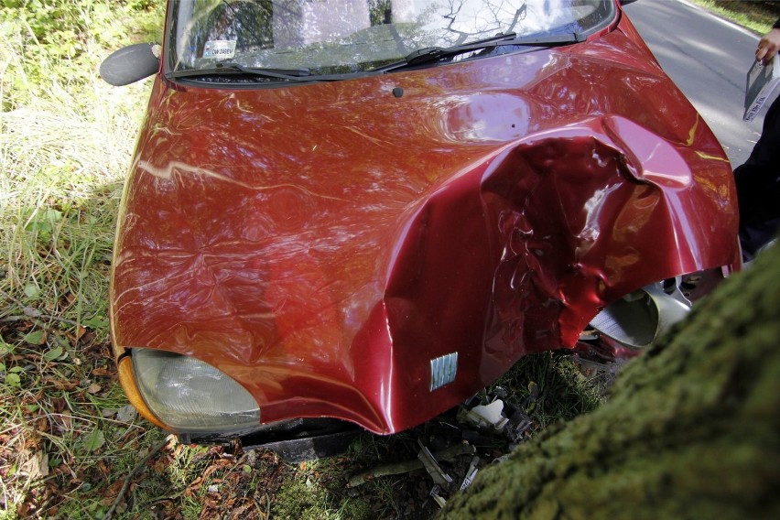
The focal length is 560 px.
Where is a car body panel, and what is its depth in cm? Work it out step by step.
Position in the image: (413, 223)
Edge pixels: (115, 278), (724, 164)
Size in the image = sqrt((724 - 115)**2 + (278 - 164)**2) = 620 px
Real size ~ 126.8 cm
Distance from the camera = focal length * real size / size in the image = 560 * 126.8 / 620 = 114.5 cm
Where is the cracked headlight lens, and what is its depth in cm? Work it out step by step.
Position in the image: (192, 394)
Edge pixels: (133, 366), (258, 424)
Size in the image = sqrt((258 - 133)**2 + (424 - 366)**2) = 138 px
Real size ~ 26.8 cm
Distance from the camera = focal length * real size / size in the image = 560 * 26.8 / 138 = 108.8 cm
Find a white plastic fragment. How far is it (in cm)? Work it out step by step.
Position in the image: (486, 416)
Edge pixels: (459, 417), (508, 419)
Size in the image = sqrt((508 - 459)**2 + (419 - 417)**2) = 49 px
Real size ~ 11.8 cm
Distance from the camera = focal length * real size / size in the image = 560 * 11.8 / 49 = 134.9 cm
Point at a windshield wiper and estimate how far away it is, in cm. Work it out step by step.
Position in the image: (481, 46)
Edge pixels: (376, 70), (581, 35)
Size in the image = sqrt((581 - 376)**2 + (70 - 35)**2) = 208 px
Real size ~ 51.2 cm
Distance from the camera = focal length * real size / size in the image = 560 * 51.2 / 208 = 137.8 cm
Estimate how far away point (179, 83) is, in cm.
143.9
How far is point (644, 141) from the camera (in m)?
1.180
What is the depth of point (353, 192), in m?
1.132
